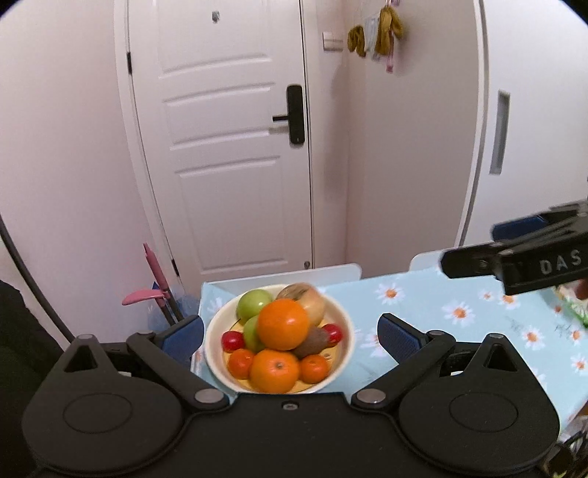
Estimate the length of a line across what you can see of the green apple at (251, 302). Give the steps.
True size ≈ 5.7 cm
Opposite edges: (237, 317), (265, 290)
Size in the image = √((265 - 237)² + (317 - 290)²) = 39 px
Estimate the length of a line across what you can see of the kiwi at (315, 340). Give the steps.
True size ≈ 4.7 cm
Opposite edges: (301, 359), (324, 329)
Size in the image = √((324 - 301)² + (359 - 329)²) = 38 px
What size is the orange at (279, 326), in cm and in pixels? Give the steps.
True size ≈ 6.0 cm
Opposite edges: (260, 340), (304, 310)
Size in the image = √((304 - 260)² + (340 - 310)²) = 53 px
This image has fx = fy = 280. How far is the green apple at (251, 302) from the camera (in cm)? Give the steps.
Depth = focal length × true size / size in the image = 280 × 5.7 / 39 = 40.9 cm
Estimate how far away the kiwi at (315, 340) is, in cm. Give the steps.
Depth = focal length × true size / size in the image = 280 × 4.7 / 38 = 34.6 cm
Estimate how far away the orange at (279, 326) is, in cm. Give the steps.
Depth = focal length × true size / size in the image = 280 × 6.0 / 53 = 31.7 cm
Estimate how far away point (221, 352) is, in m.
0.36
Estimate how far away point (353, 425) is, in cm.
5.1
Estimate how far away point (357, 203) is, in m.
1.23
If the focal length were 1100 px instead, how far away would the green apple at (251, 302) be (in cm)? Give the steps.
Depth = focal length × true size / size in the image = 1100 × 5.7 / 39 = 160.8 cm
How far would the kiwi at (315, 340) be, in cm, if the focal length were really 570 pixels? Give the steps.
Depth = focal length × true size / size in the image = 570 × 4.7 / 38 = 70.5 cm
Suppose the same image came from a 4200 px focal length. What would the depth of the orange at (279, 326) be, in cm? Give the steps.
Depth = focal length × true size / size in the image = 4200 × 6.0 / 53 = 475.5 cm
